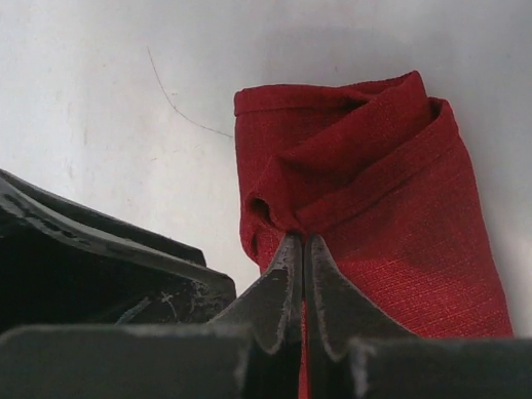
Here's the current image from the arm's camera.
> From the wrist camera view, how far is the cloth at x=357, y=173 from the fingertips?
3.0 cm, roughly.
